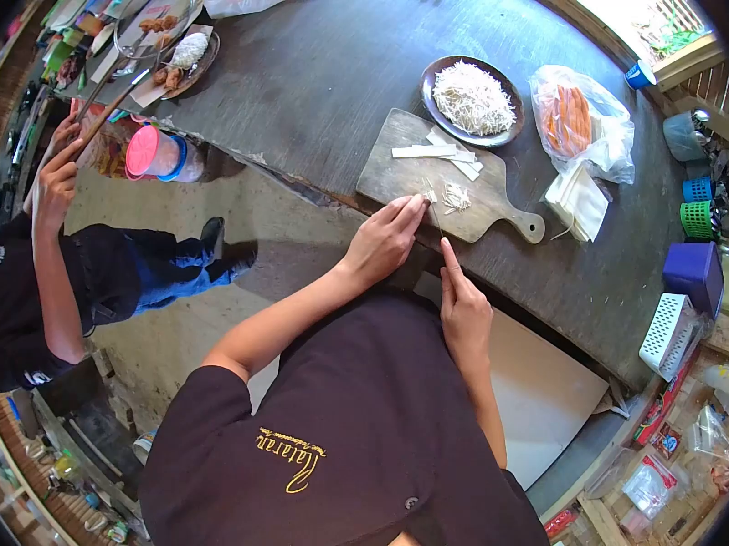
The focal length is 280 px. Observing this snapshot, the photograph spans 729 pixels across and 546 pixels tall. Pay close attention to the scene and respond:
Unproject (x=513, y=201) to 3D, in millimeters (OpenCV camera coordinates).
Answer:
(259, -126, 427)

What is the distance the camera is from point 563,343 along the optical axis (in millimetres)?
548

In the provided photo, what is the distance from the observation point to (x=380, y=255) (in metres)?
0.39

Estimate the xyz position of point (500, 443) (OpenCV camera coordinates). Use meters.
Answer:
(0.218, 0.268, 0.346)

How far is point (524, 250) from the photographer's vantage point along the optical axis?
1.400 feet

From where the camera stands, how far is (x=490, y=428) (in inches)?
13.12

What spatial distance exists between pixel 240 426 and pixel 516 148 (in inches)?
22.29

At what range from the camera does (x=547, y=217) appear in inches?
16.51

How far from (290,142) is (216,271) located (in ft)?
3.87

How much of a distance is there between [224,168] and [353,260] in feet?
4.49

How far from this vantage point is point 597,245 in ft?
1.36

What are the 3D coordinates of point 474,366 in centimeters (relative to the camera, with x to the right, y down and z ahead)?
(15.1, 12.7, 34.9)

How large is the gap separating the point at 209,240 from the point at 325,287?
4.211ft

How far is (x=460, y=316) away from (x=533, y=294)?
0.20 metres

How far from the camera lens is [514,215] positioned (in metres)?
0.41

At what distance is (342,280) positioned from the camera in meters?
0.41

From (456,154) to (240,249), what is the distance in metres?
1.31

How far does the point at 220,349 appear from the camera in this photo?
14.12 inches
